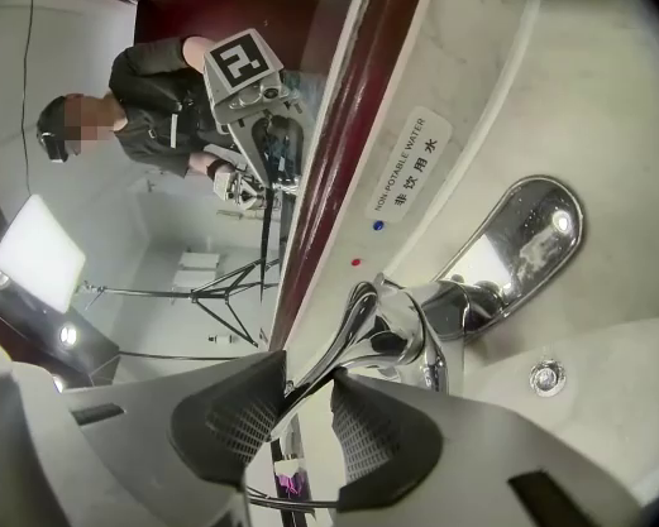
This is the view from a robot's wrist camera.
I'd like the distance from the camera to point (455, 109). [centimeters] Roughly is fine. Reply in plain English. Point (455, 109) has a depth from the camera of 11 cm.
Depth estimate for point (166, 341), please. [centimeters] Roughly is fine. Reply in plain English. Looking through the camera, point (166, 341) is about 102 cm away.
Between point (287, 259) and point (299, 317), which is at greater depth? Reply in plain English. In this photo, of point (287, 259) and point (299, 317), the more distant one is point (299, 317).
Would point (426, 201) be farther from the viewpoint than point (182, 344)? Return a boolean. false
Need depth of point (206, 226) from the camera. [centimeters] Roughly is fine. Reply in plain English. In camera coordinates, point (206, 226) has a depth of 154 cm.
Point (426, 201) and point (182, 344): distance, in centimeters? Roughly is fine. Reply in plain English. The segment joining point (426, 201) and point (182, 344) has a length of 157 cm.
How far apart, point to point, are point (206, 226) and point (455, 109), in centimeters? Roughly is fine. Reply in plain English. Straight-line distance, point (206, 226) to point (455, 109): 190 cm.
